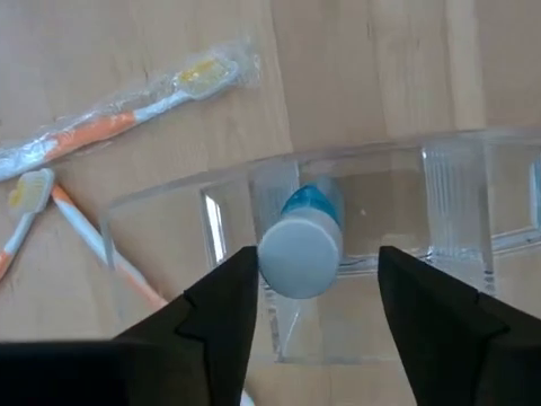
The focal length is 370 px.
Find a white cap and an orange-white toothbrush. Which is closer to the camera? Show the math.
White cap: pixel (301, 244), depth ~ 9.7 cm
Orange-white toothbrush: pixel (205, 78), depth ~ 18.8 cm
Depths: 9.7 < 18.8
Answer: white cap
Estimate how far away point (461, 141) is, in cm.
17.0
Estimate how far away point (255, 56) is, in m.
0.182
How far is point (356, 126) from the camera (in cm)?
17.8
